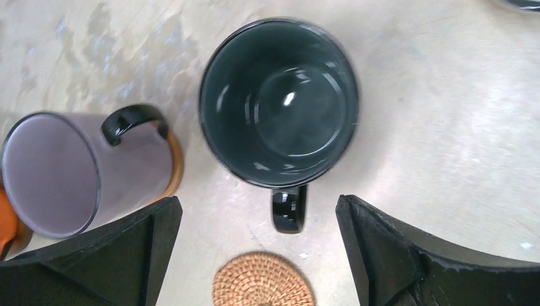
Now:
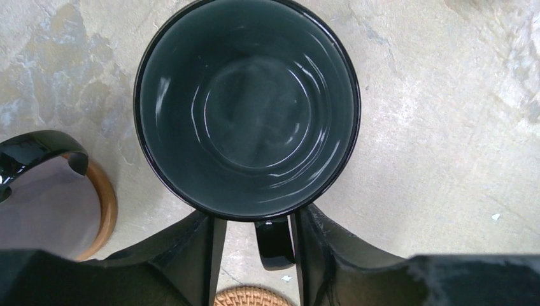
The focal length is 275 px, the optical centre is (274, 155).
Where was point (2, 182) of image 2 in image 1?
[118, 133]
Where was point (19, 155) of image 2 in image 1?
[129, 118]
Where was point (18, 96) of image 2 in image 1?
[134, 79]
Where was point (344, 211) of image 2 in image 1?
hidden
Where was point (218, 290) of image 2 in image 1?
[247, 251]
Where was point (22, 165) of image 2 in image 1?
[130, 124]
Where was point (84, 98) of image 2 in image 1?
[174, 84]
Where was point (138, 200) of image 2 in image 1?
[199, 167]
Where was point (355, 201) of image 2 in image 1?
[374, 200]
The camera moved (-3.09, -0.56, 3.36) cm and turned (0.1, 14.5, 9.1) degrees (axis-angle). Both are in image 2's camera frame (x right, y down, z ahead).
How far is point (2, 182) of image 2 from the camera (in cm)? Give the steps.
In image 1: (118, 133)
Lens distortion: small
Corrected for the turn = (118, 133) rotated by (-0.1, -14.5, -9.1) degrees = (6, 165)
Shift in y = 165 - 182 = -17 px
Pixels from centre = 165 - 155 = 10 px
Depth = (focal length * move down - pixels from centre * move ahead) / shift = (275 * (-0.56) - 10 * 3.36) / (-17) = (-154 - 33.6) / (-17) = -187.6 / (-17) = 11.0 cm
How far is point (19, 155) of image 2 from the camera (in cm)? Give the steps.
In image 1: (129, 118)
Lens distortion: small
Corrected for the turn = (129, 118) rotated by (-0.1, -14.5, -9.1) degrees = (19, 146)
Shift in y = 146 - 155 = -9 px, too small to triangulate
Depth ~ 11.6 cm
